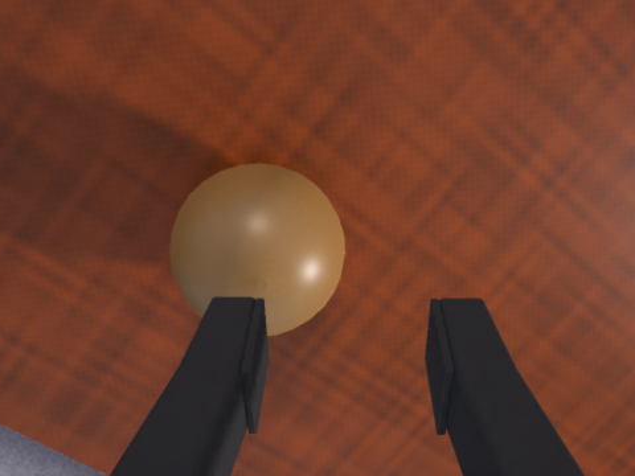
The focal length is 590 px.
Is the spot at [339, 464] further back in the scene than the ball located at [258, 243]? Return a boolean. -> True
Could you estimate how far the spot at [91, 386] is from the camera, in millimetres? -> Approx. 179 mm
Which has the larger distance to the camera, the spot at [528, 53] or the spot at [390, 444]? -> The spot at [390, 444]
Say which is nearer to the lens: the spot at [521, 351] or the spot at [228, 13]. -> The spot at [228, 13]
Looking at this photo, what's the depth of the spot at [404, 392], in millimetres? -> Approx. 194 mm
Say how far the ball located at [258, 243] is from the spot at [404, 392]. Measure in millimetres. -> Approx. 93 mm
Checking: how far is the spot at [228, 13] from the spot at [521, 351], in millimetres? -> Approx. 138 mm
